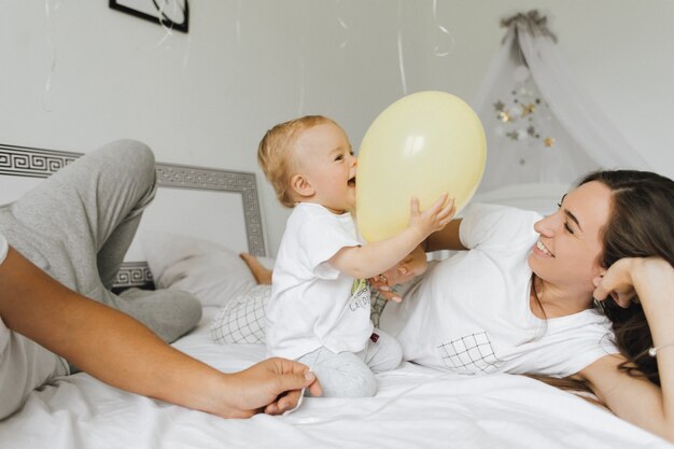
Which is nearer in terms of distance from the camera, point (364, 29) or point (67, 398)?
point (67, 398)

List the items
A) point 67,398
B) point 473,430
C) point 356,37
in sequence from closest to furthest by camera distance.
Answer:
point 473,430, point 67,398, point 356,37

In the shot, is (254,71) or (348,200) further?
(254,71)

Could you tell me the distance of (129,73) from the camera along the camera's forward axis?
2324mm

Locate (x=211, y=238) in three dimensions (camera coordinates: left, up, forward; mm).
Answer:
(558, -62, 2455)

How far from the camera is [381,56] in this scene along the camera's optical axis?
368 cm

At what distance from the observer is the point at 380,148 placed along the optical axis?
3.28ft

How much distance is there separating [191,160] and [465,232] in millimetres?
1620

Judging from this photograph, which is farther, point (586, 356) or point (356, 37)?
point (356, 37)

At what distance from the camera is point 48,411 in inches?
34.4

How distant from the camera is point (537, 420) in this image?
859 mm

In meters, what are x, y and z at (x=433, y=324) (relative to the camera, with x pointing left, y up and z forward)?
(-0.21, -0.22, 1.21)

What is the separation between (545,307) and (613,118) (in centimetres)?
245

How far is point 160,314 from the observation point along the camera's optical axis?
154cm

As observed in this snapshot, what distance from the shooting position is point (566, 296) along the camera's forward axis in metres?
1.14

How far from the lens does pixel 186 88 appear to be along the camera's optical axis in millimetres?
2525

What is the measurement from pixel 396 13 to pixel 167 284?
2.62 metres

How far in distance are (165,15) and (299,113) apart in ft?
2.95

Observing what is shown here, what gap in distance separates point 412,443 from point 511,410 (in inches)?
8.8

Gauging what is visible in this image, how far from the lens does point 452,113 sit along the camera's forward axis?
0.96 m

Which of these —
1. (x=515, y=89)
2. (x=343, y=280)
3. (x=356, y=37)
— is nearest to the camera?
(x=343, y=280)

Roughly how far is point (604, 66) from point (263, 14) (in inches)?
77.9

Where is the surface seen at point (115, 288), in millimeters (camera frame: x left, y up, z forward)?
(837, -240, 2090)
